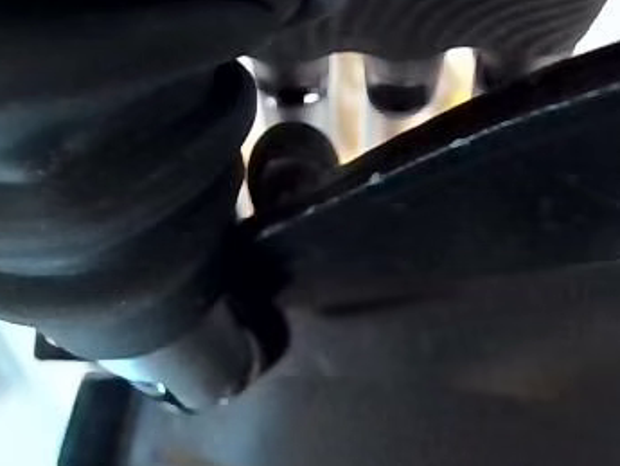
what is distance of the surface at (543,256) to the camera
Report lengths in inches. 4.1 inches
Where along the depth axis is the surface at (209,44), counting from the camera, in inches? 2.5 inches
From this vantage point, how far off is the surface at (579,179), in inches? 3.2 inches
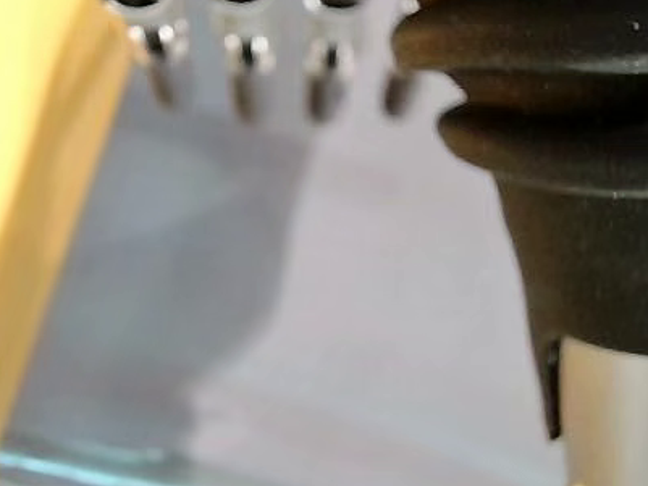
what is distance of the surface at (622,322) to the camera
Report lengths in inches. 3.4 inches
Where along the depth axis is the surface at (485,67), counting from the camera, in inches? 2.7 inches
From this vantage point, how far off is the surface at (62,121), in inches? 13.0 inches
